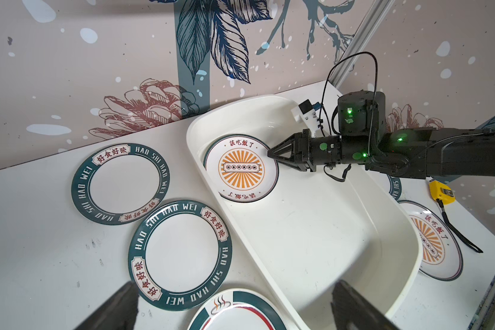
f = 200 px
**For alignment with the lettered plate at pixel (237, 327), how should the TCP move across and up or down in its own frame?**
right 0.4 cm, down 26.8 cm

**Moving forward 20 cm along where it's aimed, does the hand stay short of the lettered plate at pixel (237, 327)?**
no

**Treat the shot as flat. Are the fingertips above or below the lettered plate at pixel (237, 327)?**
above

